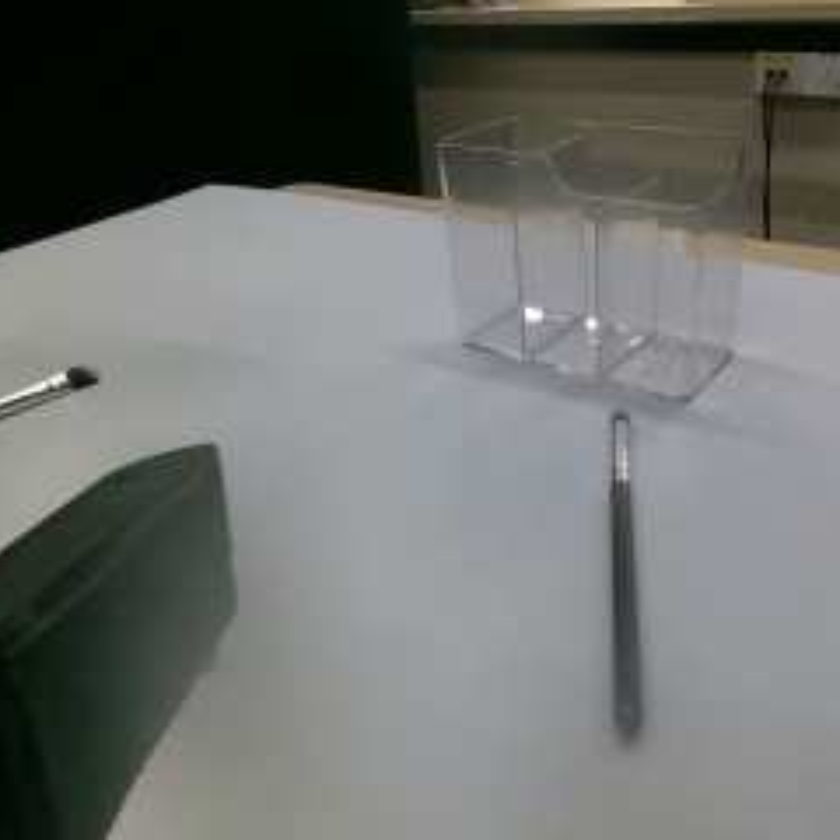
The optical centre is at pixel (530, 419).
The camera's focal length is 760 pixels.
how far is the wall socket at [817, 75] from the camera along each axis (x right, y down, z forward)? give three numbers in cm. 51.3, -61.5, 135.7
